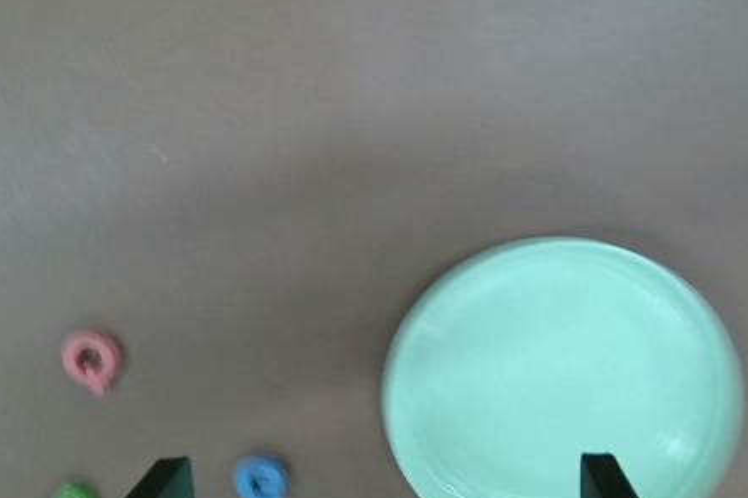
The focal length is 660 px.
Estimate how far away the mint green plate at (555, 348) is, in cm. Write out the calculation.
Actual span: about 19.8 cm
Edges: (397, 457), (725, 333)
Span in the image = sqrt((725 - 397)^2 + (457 - 333)^2) = 351 px
Depth = focal length * actual span / span in the image = 660 * 19.8 / 351 = 37.2 cm
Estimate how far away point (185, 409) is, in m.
0.411
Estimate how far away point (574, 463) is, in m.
0.402
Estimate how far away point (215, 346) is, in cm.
40.2
